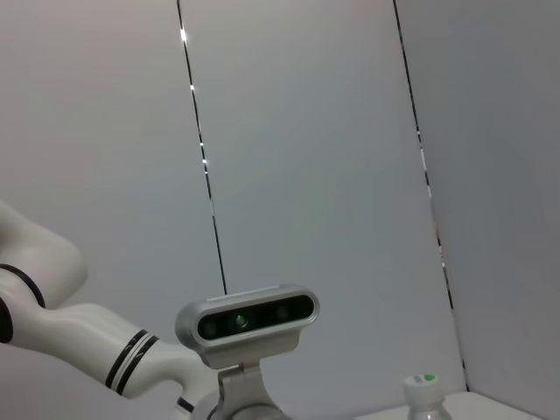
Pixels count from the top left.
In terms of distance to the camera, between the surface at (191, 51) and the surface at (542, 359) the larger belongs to the surface at (191, 51).
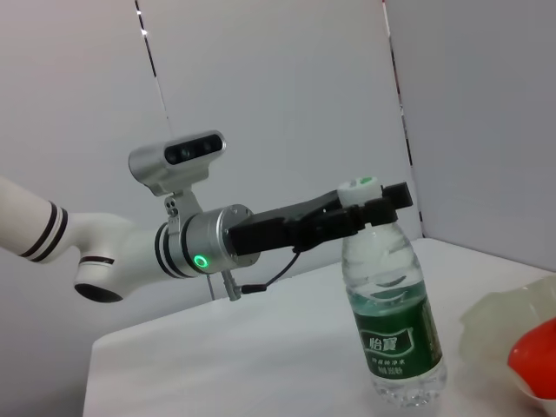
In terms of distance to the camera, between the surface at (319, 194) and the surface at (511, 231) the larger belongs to the surface at (319, 194).
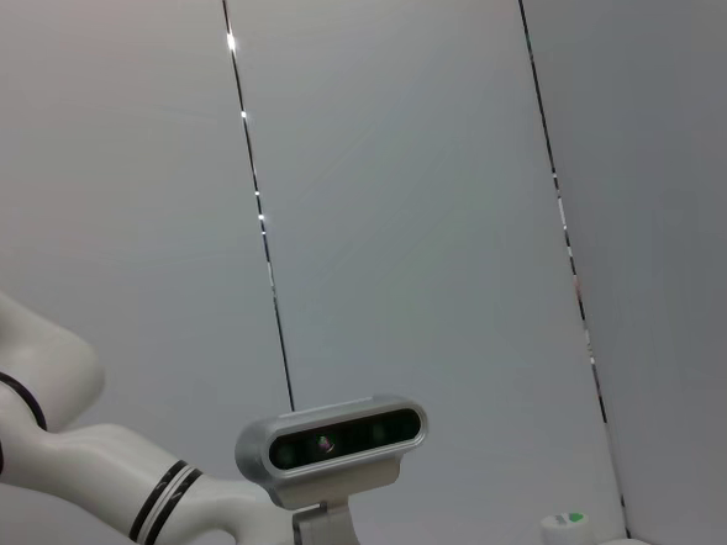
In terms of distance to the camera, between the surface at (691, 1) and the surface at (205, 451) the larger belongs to the surface at (205, 451).
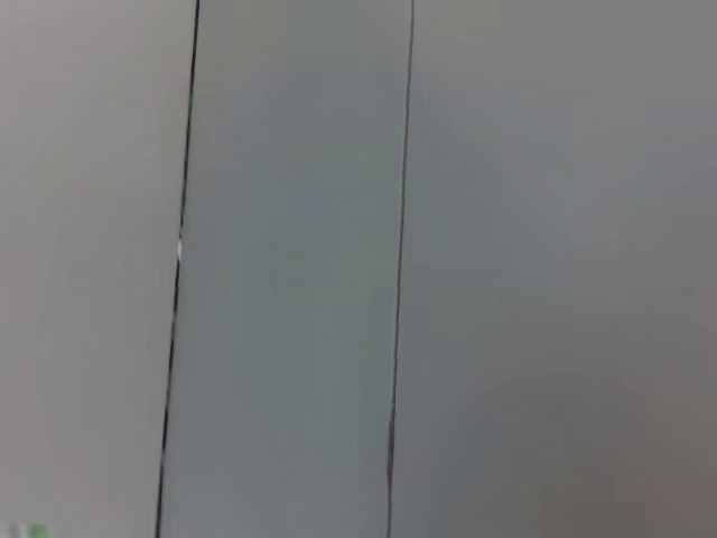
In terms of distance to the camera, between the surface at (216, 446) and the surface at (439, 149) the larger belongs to the surface at (216, 446).
